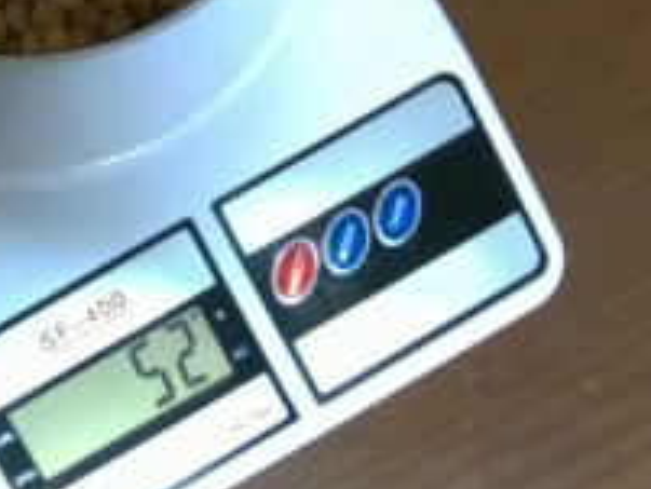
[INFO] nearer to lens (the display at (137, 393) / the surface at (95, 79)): The surface at (95, 79).
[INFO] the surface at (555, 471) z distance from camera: 0.29 m.
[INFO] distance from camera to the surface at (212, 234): 0.25 m.
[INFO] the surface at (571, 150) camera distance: 0.30 m.
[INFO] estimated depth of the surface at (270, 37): 0.26 m.
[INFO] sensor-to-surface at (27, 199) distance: 0.24 m.
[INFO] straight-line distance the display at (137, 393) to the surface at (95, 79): 0.08 m.
